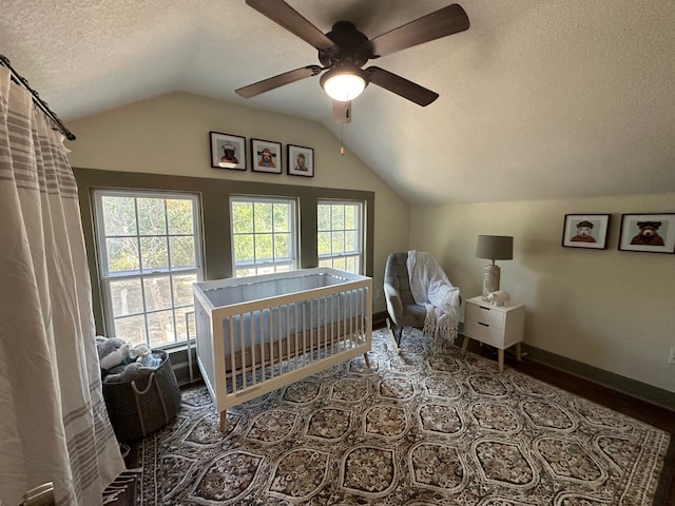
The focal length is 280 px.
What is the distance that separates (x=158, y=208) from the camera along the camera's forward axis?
2.24 m

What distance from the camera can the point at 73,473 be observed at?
112 centimetres

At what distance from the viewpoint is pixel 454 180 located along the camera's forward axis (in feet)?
9.51

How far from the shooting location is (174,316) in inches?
94.0

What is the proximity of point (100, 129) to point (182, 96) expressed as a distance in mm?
632

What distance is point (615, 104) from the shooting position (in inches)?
62.7

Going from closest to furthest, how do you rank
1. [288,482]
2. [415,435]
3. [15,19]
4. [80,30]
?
[15,19] → [80,30] → [288,482] → [415,435]

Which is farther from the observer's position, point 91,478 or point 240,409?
point 240,409

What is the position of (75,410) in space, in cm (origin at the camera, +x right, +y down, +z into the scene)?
(-108, 65, 114)

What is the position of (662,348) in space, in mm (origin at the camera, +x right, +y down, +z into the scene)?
(2470, 725, 2105)

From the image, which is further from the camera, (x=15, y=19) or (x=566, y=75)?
(x=566, y=75)

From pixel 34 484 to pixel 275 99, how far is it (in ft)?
8.35

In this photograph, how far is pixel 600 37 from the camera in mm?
1297

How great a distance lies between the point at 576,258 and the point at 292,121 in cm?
294

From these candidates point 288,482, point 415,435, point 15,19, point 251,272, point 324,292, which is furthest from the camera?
point 251,272

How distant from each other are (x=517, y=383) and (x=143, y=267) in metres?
3.24

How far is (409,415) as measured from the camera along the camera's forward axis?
1979 mm

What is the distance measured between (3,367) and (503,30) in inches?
94.0

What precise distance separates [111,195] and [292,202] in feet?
4.87

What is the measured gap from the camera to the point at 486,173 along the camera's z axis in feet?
8.52

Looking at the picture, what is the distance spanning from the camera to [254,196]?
2650 mm

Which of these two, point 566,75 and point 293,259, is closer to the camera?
point 566,75

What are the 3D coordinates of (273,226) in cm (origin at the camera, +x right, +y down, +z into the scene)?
(-65, -27, 283)
